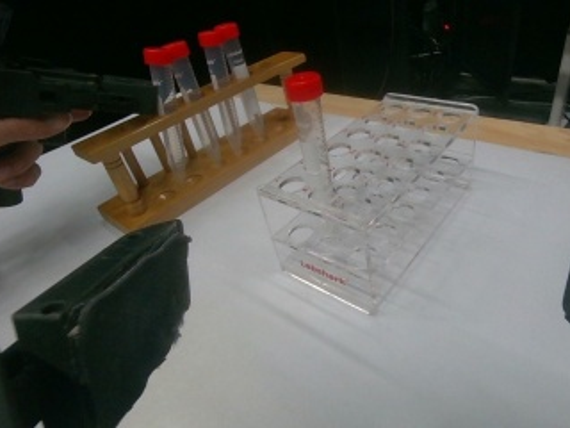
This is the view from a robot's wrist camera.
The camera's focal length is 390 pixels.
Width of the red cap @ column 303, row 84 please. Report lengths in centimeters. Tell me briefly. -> 2.0 centimeters wide.
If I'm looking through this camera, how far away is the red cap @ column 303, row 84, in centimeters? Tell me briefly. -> Maybe 21.2 centimeters.
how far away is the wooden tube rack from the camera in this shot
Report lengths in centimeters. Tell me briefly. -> Approximately 35.3 centimeters.
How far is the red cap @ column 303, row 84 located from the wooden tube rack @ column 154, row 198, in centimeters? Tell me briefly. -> That's roughly 21.3 centimeters.
